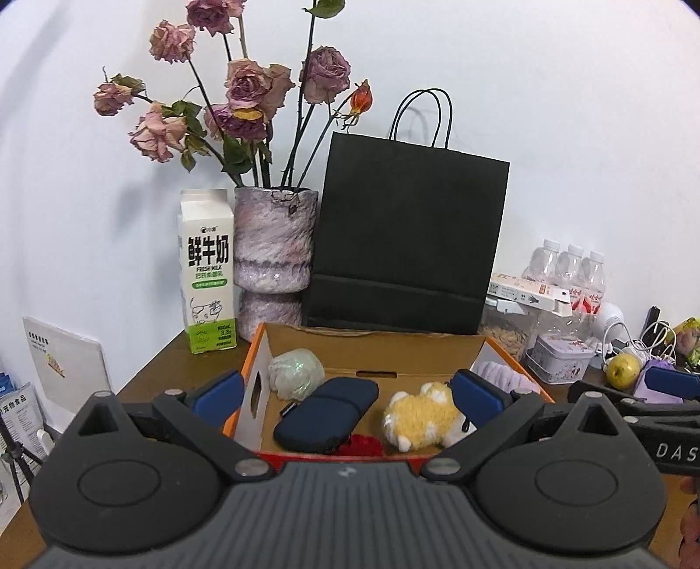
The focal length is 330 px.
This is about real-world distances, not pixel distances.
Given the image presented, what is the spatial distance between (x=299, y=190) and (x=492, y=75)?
403mm

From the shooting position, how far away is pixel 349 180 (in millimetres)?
417

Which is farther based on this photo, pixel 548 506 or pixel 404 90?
pixel 404 90

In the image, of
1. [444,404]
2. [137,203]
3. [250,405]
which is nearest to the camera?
[250,405]

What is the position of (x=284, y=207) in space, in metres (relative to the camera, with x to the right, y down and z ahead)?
(-0.085, -0.112, 0.418)

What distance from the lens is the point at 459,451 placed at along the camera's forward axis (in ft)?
0.215

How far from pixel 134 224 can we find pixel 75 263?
23.7 cm

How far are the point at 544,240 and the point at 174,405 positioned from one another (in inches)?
23.46

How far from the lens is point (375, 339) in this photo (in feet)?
1.420

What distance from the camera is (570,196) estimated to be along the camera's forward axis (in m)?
0.496

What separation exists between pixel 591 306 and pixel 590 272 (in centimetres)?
6.8

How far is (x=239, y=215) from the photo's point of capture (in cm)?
42.8

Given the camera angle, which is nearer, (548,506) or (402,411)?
(548,506)

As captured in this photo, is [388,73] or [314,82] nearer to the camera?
[314,82]

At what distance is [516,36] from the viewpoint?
0.407m

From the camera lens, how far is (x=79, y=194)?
53.5 centimetres

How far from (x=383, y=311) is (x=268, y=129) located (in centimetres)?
28.8

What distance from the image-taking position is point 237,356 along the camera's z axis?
451 millimetres

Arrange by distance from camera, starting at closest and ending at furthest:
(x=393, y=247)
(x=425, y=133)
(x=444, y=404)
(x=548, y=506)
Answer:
1. (x=548, y=506)
2. (x=444, y=404)
3. (x=393, y=247)
4. (x=425, y=133)

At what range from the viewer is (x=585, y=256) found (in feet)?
1.722

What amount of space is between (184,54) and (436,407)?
0.531 metres

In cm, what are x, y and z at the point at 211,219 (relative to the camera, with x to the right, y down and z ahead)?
(-18.1, -9.5, 39.6)

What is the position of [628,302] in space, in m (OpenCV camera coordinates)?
(0.645, 0.023, 0.547)
